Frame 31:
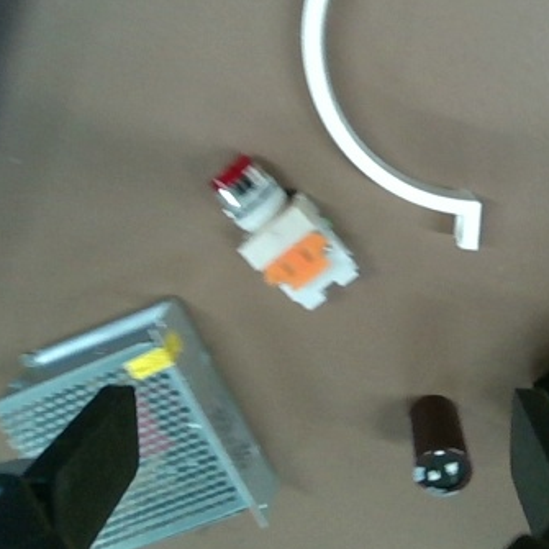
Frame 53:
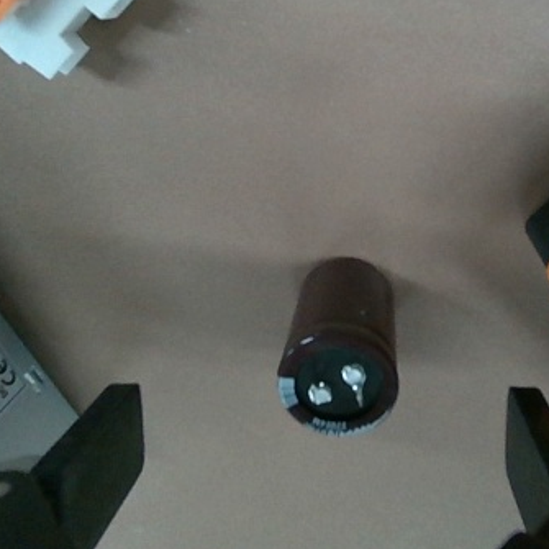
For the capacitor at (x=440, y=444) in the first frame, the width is 26 mm.
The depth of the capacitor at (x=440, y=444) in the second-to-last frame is 322 mm.
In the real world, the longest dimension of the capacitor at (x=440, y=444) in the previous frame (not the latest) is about 51 mm.
